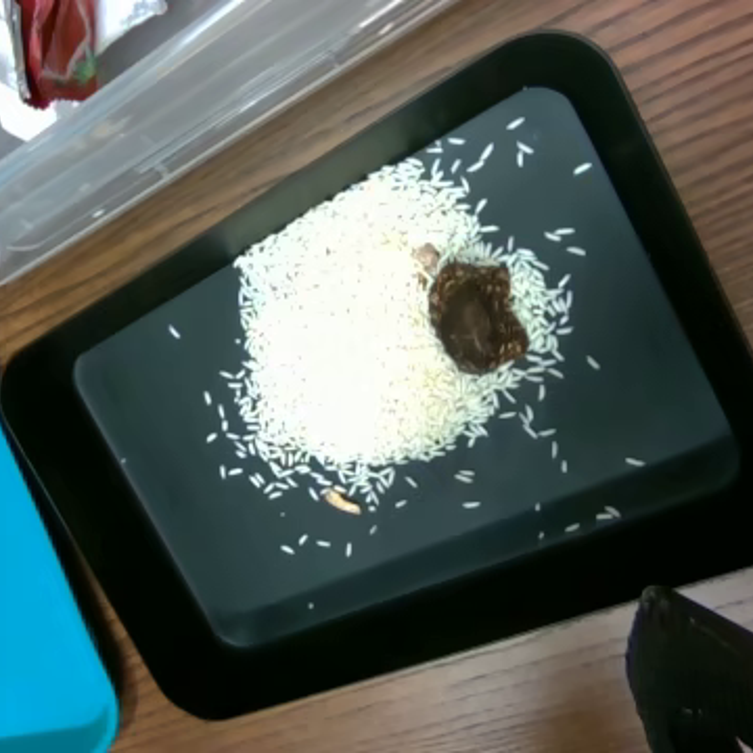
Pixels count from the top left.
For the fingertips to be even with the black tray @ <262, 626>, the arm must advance 17.8 cm.
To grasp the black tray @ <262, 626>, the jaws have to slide left.
